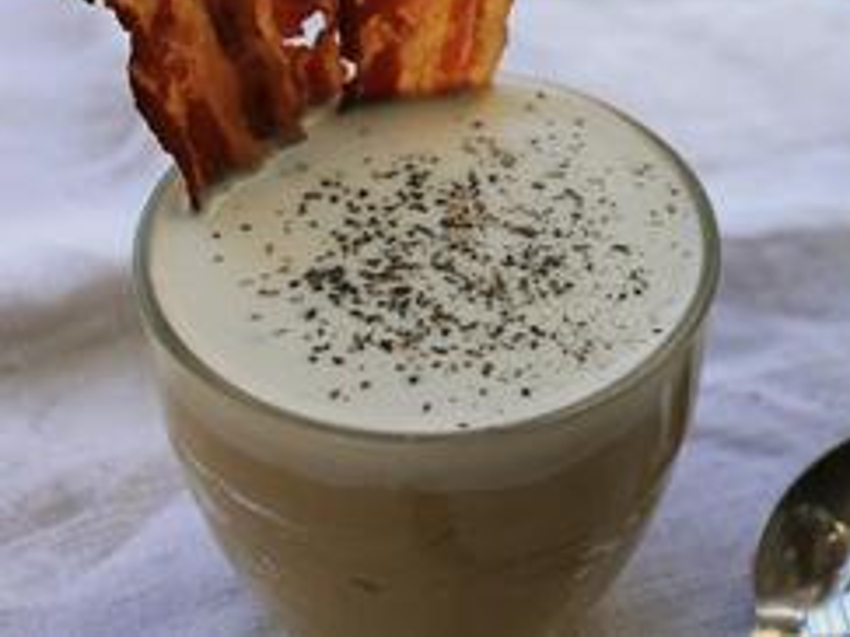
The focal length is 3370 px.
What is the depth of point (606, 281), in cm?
51.7
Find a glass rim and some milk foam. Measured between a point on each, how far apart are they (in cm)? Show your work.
Glass rim: pixel (477, 432), depth ≈ 48.2 cm
Milk foam: pixel (435, 260), depth ≈ 51.6 cm
Gap across the image ≈ 2.5 cm
Depth gap = 51.6 - 48.2 = 3.4 cm
Straight-line distance = √(gap across the image² + depth gap²) = √(2.5² + 3.4²) = 4.2 cm
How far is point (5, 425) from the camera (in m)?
0.568
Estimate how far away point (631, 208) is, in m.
0.532
